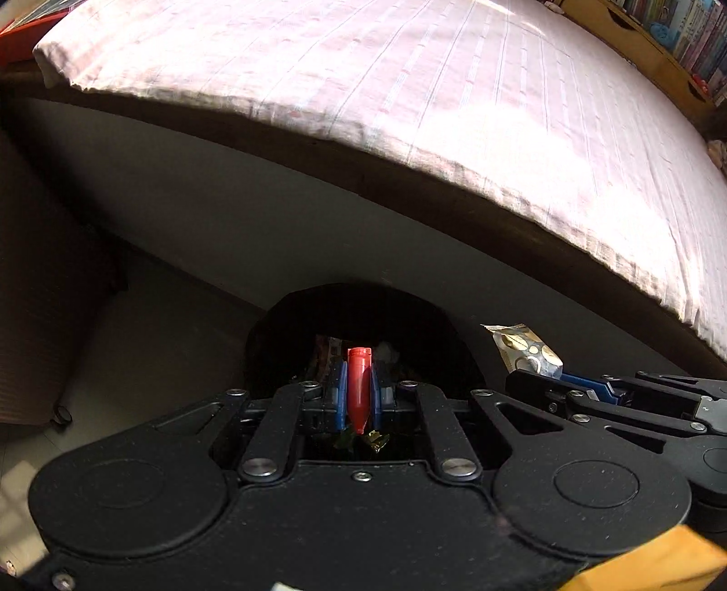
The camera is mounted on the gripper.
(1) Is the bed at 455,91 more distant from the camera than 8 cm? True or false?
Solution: true
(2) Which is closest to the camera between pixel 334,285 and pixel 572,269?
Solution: pixel 572,269
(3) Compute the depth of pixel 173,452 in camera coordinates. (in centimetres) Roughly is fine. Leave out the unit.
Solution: 6
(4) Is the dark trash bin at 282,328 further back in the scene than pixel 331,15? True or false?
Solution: true
